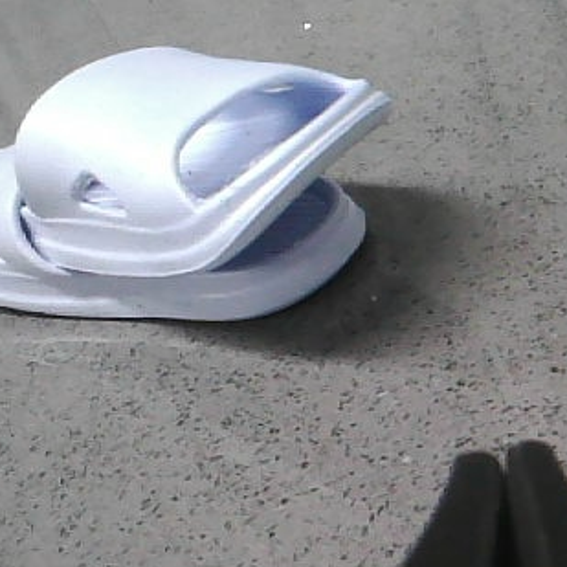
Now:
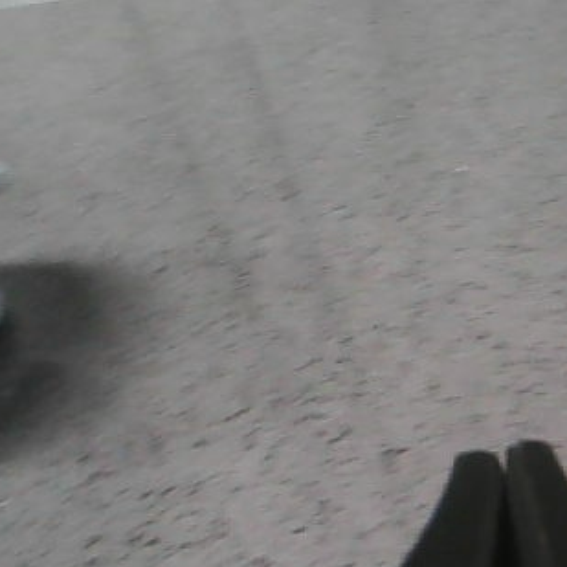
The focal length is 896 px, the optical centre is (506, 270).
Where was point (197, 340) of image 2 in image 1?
[544, 272]
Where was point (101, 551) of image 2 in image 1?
hidden
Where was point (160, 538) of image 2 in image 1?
hidden
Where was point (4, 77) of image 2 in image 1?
[349, 16]
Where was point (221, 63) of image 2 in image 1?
[548, 10]
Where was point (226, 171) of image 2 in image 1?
[560, 115]
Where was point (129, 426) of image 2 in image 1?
[487, 343]
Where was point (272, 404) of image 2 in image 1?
out of view
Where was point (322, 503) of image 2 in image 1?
out of view
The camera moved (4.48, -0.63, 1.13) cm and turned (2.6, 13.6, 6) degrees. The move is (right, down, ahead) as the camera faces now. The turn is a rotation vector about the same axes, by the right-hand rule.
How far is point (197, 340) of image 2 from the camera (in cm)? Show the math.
In image 1: (544, 272)
Lens distortion: small
Corrected for the turn = (544, 272) rotated by (-2.6, -13.6, -6) degrees = (332, 320)
Disparity in x = 332 - 197 = 135 px
Pixels from centre = 332 - 506 = -174 px
Depth = (focal length * move right - pixels from centre * move ahead) / disparity = (896 * 4.48 - (-174) * 1.13) / 135 = (4014.08 - (-196.62)) / 135 = 4210.7 / 135 = 31.2 cm
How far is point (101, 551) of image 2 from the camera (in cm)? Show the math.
In image 1: hidden, so can't triangulate
Depth by eye ~ 25.5 cm
